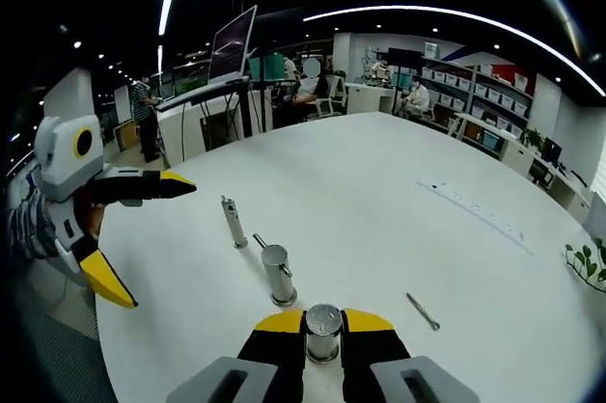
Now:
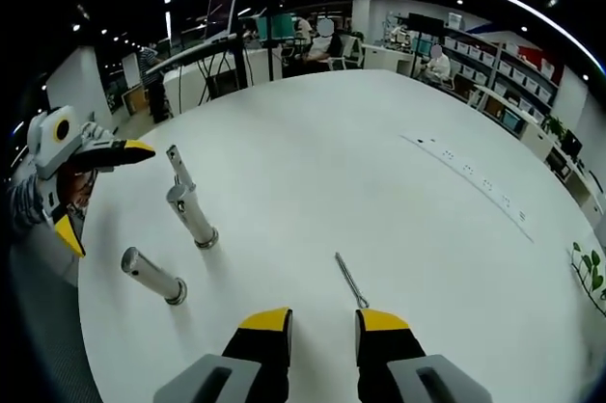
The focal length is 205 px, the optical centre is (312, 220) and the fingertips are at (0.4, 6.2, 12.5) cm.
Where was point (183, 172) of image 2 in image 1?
[234, 221]
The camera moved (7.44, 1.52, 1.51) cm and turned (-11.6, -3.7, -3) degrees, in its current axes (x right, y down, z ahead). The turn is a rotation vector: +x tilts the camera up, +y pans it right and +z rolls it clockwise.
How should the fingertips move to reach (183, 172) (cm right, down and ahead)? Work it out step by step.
Match in image 1: (234, 221)
Lens distortion: too large to triangulate
Estimated depth: about 19.8 cm
Right of the camera: about -14.9 cm
Down from the camera: about -5.6 cm
From the fingertips = (right, down, depth) - fingertips = (-14.9, -5.6, 19.8) - (0.4, 6.2, 12.5) = (-15.3, -11.8, 7.3) cm
Is that point where the fingertips would close? no
